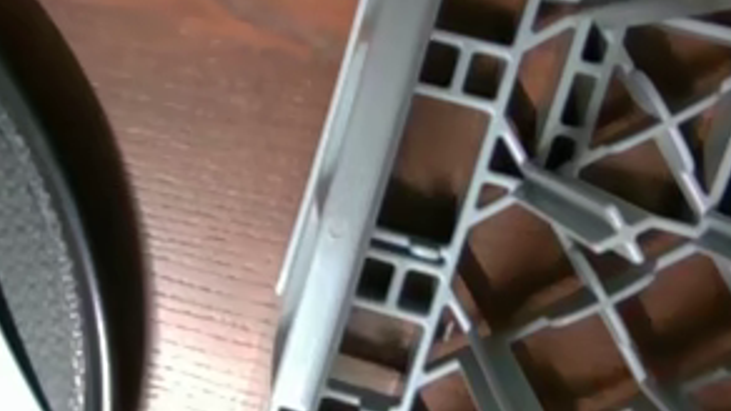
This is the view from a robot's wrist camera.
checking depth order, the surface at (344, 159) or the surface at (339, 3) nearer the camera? The surface at (344, 159) sits closer.
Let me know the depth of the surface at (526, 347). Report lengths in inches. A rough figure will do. The camera is 11 inches from the surface at (526, 347).
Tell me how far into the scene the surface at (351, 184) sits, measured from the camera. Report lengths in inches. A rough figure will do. Around 6 inches.
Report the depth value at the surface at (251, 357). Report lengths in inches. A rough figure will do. Depth: 11 inches.
